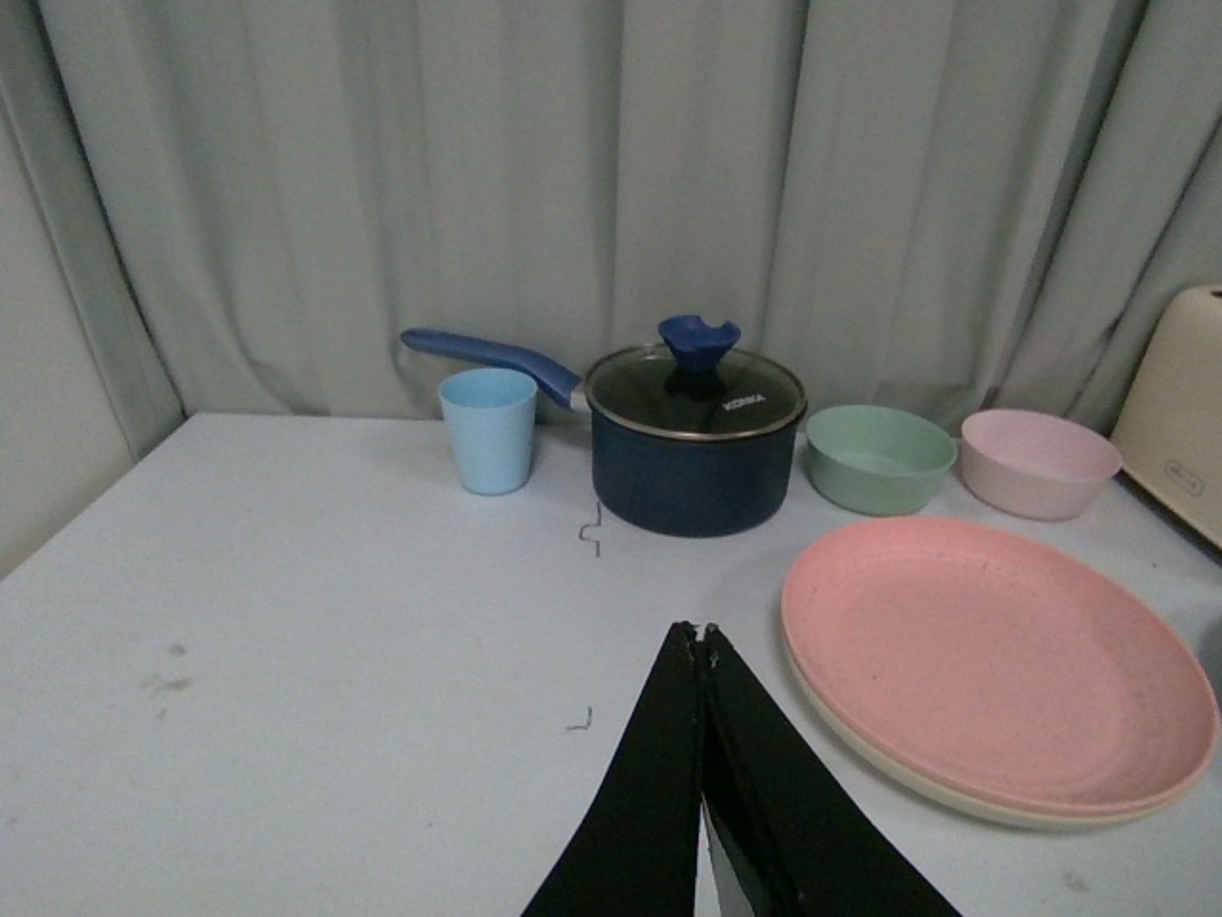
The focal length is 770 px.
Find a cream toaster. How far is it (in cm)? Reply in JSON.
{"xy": [1169, 428], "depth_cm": 60.1}
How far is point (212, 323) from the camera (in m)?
0.655
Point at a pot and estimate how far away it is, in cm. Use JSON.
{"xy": [680, 482], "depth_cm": 54.3}
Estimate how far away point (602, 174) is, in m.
0.580
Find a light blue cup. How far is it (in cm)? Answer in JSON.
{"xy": [489, 425], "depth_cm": 57.8}
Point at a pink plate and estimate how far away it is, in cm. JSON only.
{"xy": [986, 667], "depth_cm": 44.5}
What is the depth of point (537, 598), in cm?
51.1
